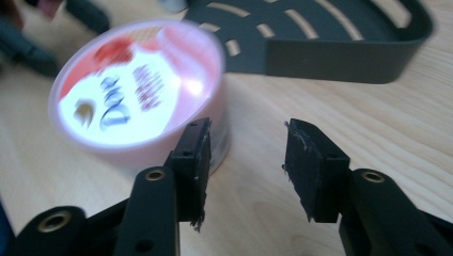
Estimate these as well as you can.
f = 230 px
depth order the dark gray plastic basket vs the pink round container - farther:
the dark gray plastic basket
